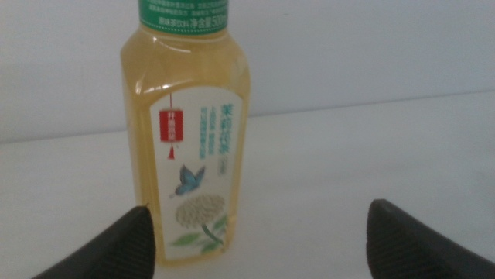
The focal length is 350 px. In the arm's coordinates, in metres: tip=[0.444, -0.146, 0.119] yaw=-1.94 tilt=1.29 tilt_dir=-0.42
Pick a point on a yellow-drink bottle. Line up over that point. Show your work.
Yellow-drink bottle: pixel (189, 132)
Going straight down, the gripper lands: below the image
Offset right in the image ~ -0.032 m
Offset up in the image ~ 0.070 m
Image right, in the arm's axes = (cos(yaw), sin(yaw)) = (cos(-1.94), sin(-1.94)) = (-0.361, -0.933)
Image up, in the arm's axes = (-sin(yaw), cos(yaw)) = (0.933, -0.361)
Move = offset right * image right + offset up * image up = -0.032 * (-0.361, -0.933) + 0.070 * (0.933, -0.361) = (0.077, 0.005) m
New position = tip + move = (0.444, -0.146) + (0.077, 0.005) = (0.521, -0.141) m
Distance to move = sqrt(0.077**2 + 0.005**2) = 0.077 m
Already lined up (within 0.02 m)? 0.077 >= 0.02, so no
